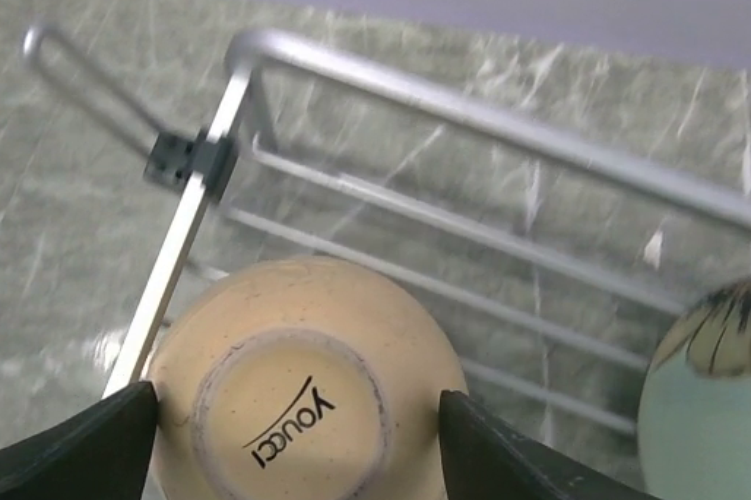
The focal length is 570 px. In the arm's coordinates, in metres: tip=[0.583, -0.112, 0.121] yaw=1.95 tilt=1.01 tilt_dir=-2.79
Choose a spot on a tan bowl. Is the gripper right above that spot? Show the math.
Tan bowl: at (301, 417)
Spot straight below the gripper: (298, 400)
Error right in the image ≈ 0.001 m
Error up in the image ≈ -0.004 m
Image right, in the arm's axes = (cos(yaw), sin(yaw)) = (cos(1.95), sin(1.95)) = (-0.370, 0.929)
Image up, in the arm's axes = (-sin(yaw), cos(yaw)) = (-0.929, -0.370)
Move = error right · image right + error up · image up = 0.001 · (-0.370, 0.929) + (-0.004) · (-0.929, -0.370) = (0.003, 0.002) m
New position = tip + move = (0.583, -0.112) + (0.003, 0.002) = (0.586, -0.110) m
Distance to move = √(0.003² + 0.002²) = 0.004 m
Lined up (within 0.02 m)? 0.004 < 0.02, so yes
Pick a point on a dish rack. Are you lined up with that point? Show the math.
Dish rack: at (440, 227)
Spot straight below the gripper: (298, 400)
Error right in the image ≈ 0.061 m
Error up in the image ≈ 0.078 m
Image right, in the arm's axes = (cos(yaw), sin(yaw)) = (cos(1.95), sin(1.95)) = (-0.370, 0.929)
Image up, in the arm's axes = (-sin(yaw), cos(yaw)) = (-0.929, -0.370)
Move = error right · image right + error up · image up = 0.061 · (-0.370, 0.929) + 0.078 · (-0.929, -0.370) = (-0.095, 0.028) m
New position = tip + move = (0.583, -0.112) + (-0.095, 0.028) = (0.488, -0.084) m
Distance to move = √((-0.095)² + 0.028²) = 0.099 m
Lined up (within 0.02 m)? 0.099 ≥ 0.02, so no
